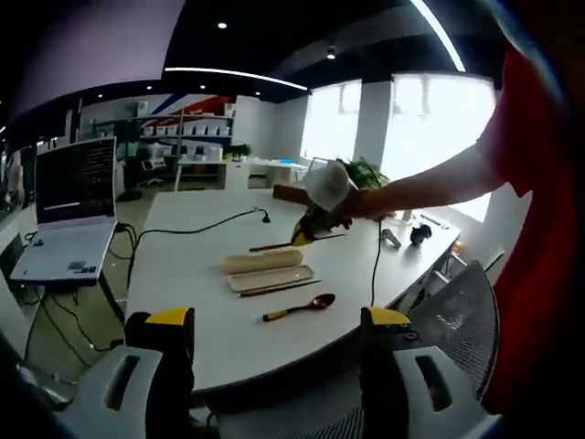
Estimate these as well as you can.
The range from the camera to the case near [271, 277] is 52 cm.
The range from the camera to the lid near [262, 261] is 57 cm.
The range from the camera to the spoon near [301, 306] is 42 cm.
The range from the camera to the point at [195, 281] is 44 cm.
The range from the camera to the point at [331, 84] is 398 cm.
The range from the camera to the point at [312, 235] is 39 cm.
